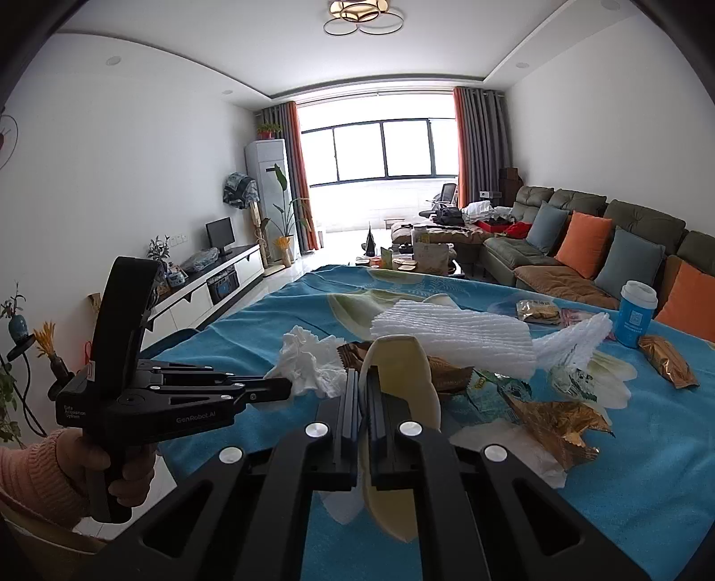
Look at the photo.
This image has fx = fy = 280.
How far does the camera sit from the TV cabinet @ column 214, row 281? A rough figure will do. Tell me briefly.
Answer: Approximately 2.1 meters.
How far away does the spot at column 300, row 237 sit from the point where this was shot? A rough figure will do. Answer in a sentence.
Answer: The camera is 3.8 meters from the spot at column 300, row 237.
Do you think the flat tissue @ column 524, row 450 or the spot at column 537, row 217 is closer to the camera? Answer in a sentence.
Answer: The closer one is the flat tissue @ column 524, row 450.
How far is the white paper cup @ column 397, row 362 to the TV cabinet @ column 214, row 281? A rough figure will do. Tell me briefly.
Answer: Roughly 2.4 meters in a straight line.
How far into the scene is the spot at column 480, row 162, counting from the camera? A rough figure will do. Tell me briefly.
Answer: Looks like 3.1 meters.
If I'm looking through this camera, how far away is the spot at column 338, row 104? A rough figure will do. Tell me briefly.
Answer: About 3.4 meters from the camera.
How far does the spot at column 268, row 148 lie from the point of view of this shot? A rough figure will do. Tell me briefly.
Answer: About 3.0 meters from the camera.
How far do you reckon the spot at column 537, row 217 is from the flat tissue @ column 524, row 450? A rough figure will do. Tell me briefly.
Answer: Looks like 2.3 meters.
